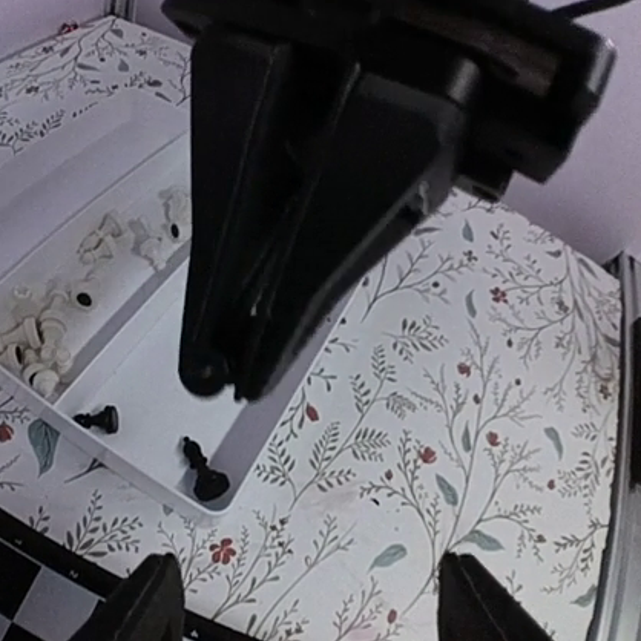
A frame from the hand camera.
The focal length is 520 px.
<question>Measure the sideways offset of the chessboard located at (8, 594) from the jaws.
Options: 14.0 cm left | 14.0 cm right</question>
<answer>14.0 cm left</answer>
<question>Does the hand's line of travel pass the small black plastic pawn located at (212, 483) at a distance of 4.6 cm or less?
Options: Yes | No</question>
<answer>No</answer>
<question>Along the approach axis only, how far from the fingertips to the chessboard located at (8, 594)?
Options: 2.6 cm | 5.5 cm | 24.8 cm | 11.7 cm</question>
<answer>5.5 cm</answer>
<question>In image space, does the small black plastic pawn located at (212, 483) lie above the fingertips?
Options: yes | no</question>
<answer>yes</answer>
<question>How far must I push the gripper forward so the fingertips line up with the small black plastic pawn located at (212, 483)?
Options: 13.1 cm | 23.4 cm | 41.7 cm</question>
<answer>13.1 cm</answer>
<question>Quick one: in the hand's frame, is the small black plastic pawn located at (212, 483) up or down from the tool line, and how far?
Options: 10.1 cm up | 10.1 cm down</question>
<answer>10.1 cm down</answer>
